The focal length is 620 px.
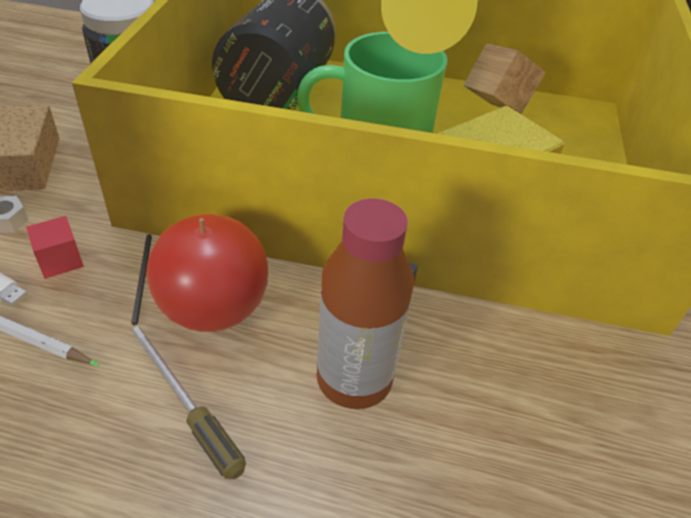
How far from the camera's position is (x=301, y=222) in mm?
416

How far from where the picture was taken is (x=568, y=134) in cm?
57.9

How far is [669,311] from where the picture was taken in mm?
406

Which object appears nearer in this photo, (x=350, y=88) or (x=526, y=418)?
(x=526, y=418)

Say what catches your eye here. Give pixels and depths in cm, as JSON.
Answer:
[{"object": "nut", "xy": [4, 214], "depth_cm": 44.1}, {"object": "box", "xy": [12, 148], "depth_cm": 46.2}, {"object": "screwdriver", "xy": [199, 419], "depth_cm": 33.8}, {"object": "jar", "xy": [274, 51], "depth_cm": 48.9}]

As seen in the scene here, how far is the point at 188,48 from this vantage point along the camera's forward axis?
51.6 centimetres

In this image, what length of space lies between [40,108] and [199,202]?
191 mm

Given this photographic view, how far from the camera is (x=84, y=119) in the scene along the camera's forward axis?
15.43 inches

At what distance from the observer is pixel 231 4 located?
1.961ft

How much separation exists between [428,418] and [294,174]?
169 mm

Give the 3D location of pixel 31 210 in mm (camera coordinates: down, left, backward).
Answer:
(-38, 241, -466)

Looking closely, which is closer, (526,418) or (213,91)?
(526,418)

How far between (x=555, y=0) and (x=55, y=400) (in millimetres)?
522

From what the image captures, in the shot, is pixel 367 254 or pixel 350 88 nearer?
pixel 367 254

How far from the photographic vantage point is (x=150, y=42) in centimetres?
44.7

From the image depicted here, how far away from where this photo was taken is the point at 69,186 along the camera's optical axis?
0.49 metres

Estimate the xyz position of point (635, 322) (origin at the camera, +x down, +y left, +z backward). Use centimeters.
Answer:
(4.2, -19.2, -41.8)

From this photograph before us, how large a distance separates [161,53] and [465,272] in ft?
0.92
